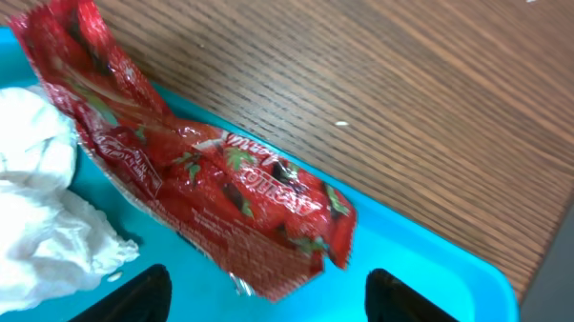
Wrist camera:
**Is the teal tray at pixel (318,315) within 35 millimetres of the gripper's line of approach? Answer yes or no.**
no

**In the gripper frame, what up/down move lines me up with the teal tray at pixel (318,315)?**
7.0 centimetres down

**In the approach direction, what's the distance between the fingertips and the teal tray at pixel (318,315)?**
4.5 centimetres

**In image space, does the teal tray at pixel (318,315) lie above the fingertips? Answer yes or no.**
no

